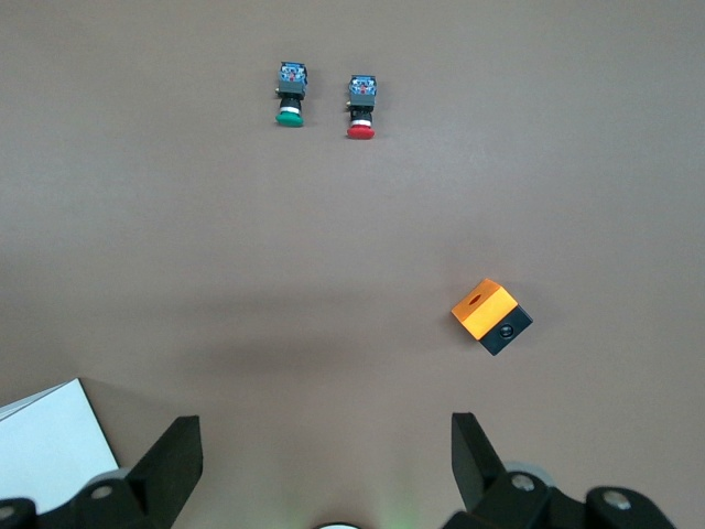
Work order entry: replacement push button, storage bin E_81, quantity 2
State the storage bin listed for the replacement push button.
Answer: E_81
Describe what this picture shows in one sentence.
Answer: Two small push-button components with green and red caps and an orange-and-black block lie on a plain grey-beige surface, with black gripper fingers and part of a white object at the bottom edge.
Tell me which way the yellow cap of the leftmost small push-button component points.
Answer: Its cap is green, not yellow; it points toward the bottom of the photo.
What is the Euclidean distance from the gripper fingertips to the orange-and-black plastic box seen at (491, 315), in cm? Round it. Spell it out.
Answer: Forty-four centimetres
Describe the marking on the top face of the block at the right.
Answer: A small dark oval hole
